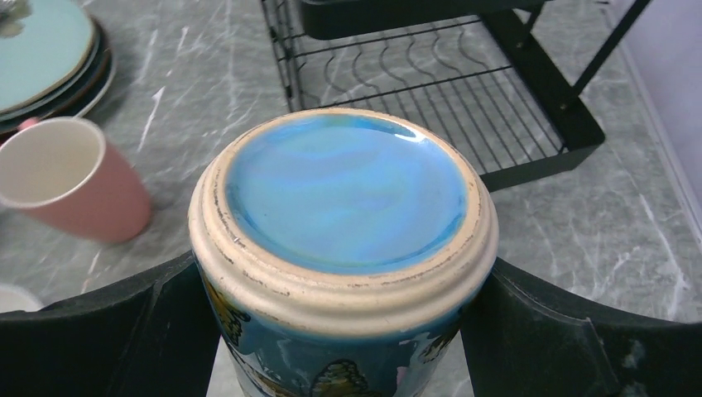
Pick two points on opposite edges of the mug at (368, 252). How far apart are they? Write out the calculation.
Actual span ≈ 7.2 cm
Endpoints: (194, 252), (495, 252)
Span in the image = 495 − 194 = 301 px
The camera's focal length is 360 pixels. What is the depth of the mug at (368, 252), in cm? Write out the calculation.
Distance from the camera = focal length × actual span / span in the image = 360 × 7.2 / 301 = 8.6 cm
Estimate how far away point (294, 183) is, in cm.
9.7
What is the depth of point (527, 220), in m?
0.37
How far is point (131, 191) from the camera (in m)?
0.32
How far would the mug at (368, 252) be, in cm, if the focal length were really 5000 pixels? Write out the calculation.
Distance from the camera = focal length × actual span / span in the image = 5000 × 7.2 / 301 = 119.6 cm
